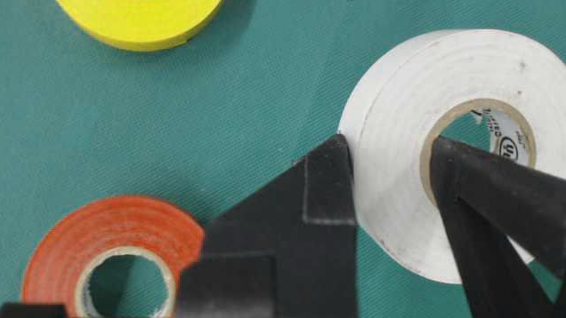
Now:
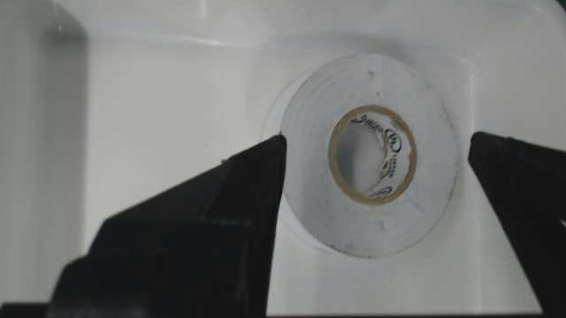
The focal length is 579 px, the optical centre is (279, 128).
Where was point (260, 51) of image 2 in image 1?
out of view
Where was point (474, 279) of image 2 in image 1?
out of view
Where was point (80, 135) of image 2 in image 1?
out of view
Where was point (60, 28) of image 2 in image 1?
out of view
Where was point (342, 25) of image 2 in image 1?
out of view
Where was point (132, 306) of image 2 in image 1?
on the gripper
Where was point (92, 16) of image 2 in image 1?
out of view
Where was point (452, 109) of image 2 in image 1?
out of view
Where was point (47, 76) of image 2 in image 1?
out of view
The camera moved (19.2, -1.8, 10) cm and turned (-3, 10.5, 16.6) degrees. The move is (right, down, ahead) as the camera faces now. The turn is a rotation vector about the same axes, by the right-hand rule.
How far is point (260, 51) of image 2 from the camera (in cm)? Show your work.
Match in image 1: out of view, so can't triangulate
Depth by eye ≈ 22.9 cm
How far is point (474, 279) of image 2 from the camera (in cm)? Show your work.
Match in image 1: out of view, so can't triangulate
Depth by eye ≈ 24.8 cm
